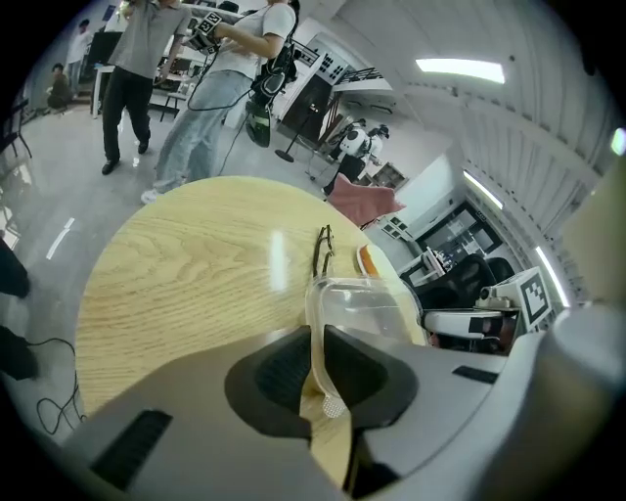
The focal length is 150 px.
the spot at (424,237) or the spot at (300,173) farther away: spot at (424,237)
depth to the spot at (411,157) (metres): 2.80
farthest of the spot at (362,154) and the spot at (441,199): spot at (441,199)
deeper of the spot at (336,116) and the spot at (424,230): spot at (424,230)
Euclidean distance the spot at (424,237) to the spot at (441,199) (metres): 1.53
